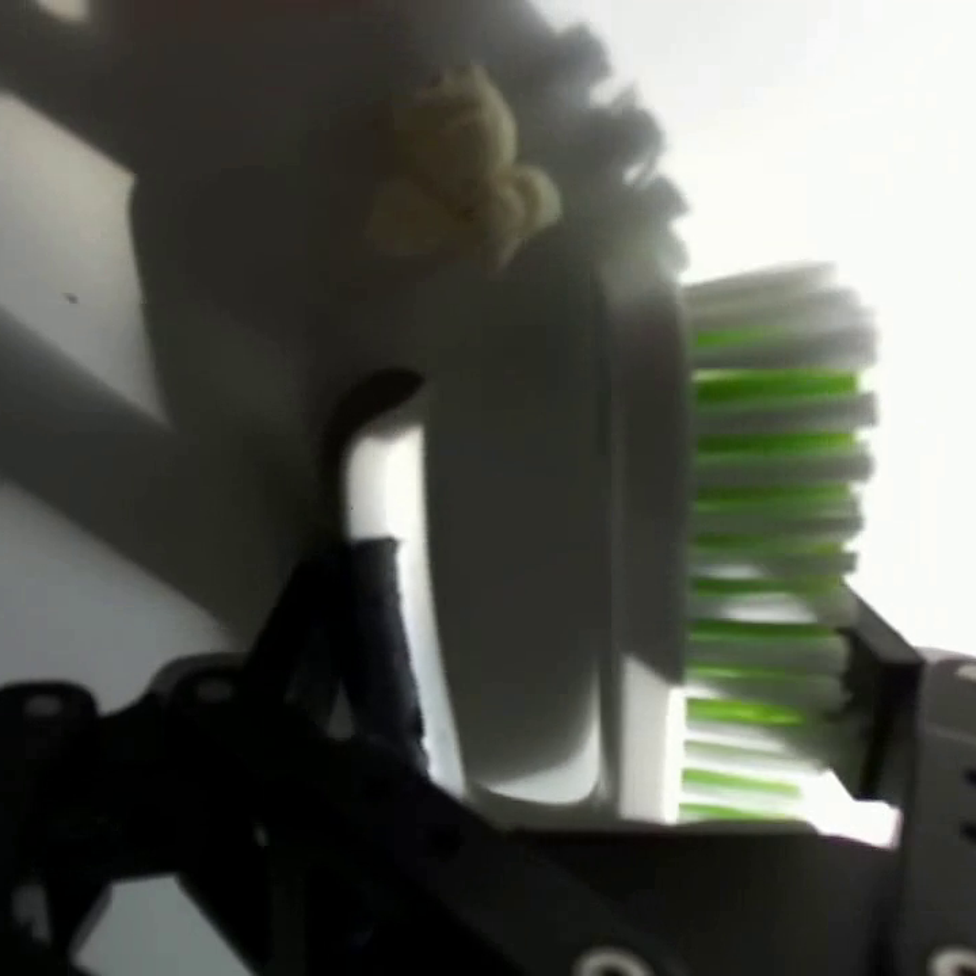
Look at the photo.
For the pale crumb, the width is 2.2 cm.
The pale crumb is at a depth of 12.7 cm.
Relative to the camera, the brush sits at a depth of 15.4 cm.
